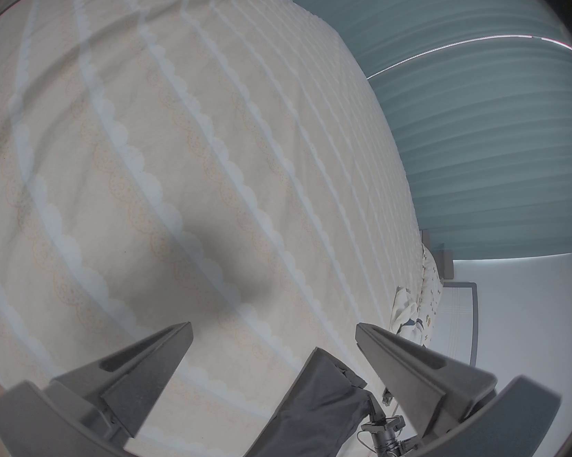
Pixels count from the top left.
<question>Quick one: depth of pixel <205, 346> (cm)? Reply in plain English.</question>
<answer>From where the picture was taken, pixel <205, 346> is about 12.6cm away.</answer>
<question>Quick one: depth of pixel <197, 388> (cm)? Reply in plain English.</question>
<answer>From where the picture was taken, pixel <197, 388> is about 11.1cm away.</answer>
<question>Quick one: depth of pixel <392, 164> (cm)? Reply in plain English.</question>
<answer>From where the picture was taken, pixel <392, 164> is about 70.7cm away.</answer>
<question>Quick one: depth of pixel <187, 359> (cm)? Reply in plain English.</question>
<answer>From where the picture was taken, pixel <187, 359> is about 11.3cm away.</answer>
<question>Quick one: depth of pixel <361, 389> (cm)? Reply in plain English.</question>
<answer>From where the picture was taken, pixel <361, 389> is about 28.1cm away.</answer>
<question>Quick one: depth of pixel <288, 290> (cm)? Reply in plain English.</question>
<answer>From where the picture was taken, pixel <288, 290> is about 20.1cm away.</answer>
